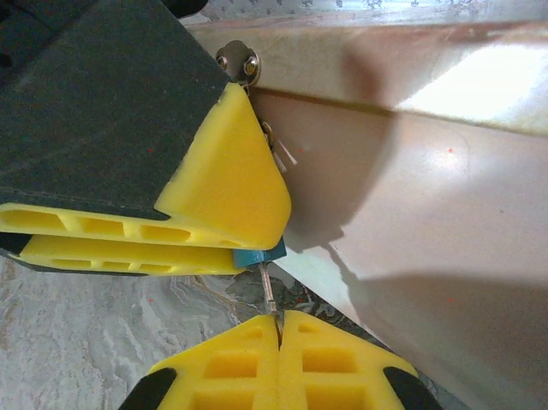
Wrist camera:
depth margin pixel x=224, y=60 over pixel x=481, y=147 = 3.7 cm
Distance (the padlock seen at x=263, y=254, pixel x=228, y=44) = 6.2 cm
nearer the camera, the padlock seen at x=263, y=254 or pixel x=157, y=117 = Pixel x=157, y=117
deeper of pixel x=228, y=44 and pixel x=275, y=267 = Pixel x=275, y=267
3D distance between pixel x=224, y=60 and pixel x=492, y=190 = 7.7 cm
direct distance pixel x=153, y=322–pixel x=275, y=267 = 7.5 cm
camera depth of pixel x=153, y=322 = 18.6 cm
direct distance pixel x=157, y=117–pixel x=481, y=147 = 6.0 cm
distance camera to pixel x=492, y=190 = 6.2 cm
